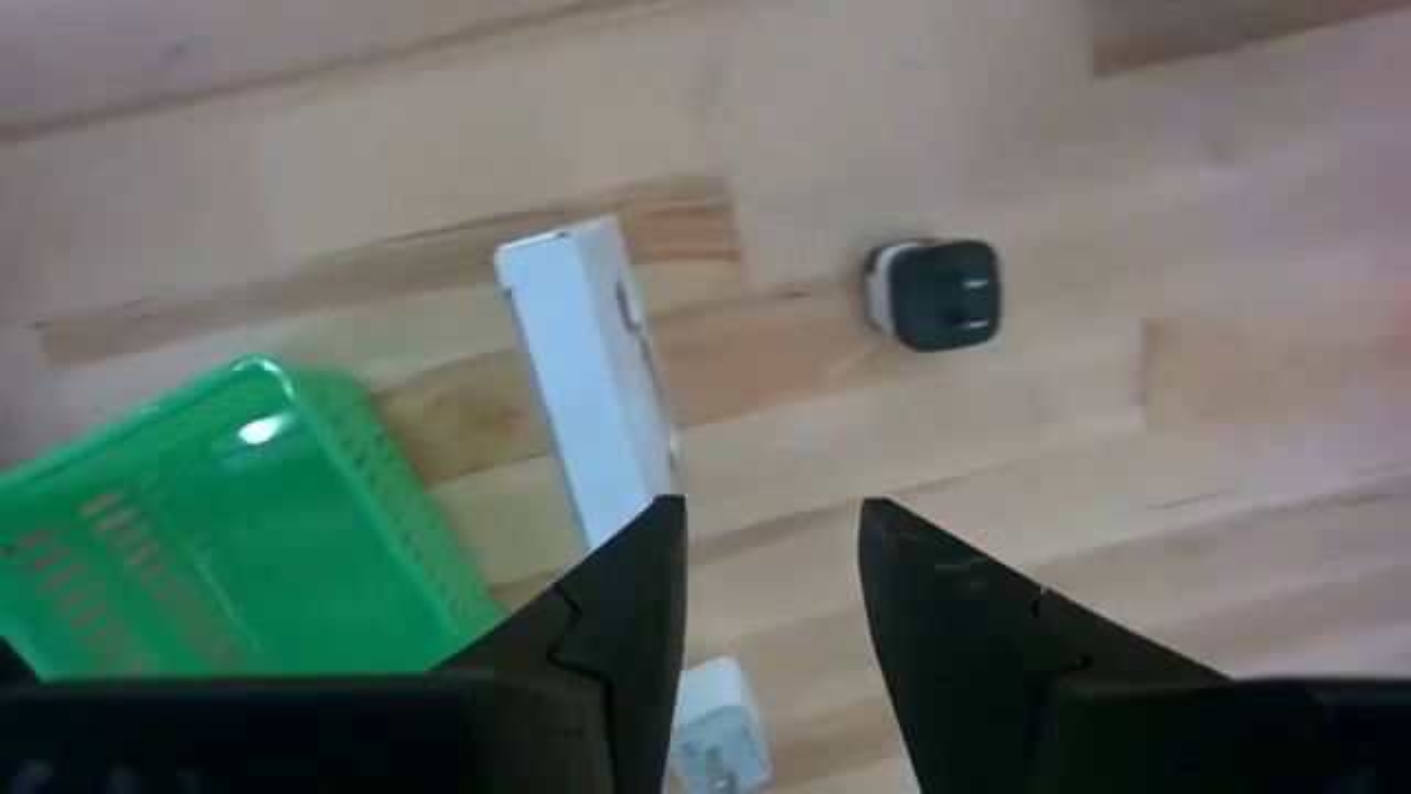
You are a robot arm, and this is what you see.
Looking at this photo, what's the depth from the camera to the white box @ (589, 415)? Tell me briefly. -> Around 14.1 cm.
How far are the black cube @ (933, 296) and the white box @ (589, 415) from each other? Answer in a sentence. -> They're about 12.2 cm apart.
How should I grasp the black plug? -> Grip it by its sides and avoid pressing on the metal prongs.
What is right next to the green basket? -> A long white box
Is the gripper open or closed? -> The gripper is open, with a gap between its fingers.
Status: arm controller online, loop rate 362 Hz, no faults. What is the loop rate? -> The loop rate is 362 Hz.
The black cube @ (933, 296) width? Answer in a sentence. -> My estimate is 4.2 cm.
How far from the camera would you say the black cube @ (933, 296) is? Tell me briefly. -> Close to 21.5 cm.
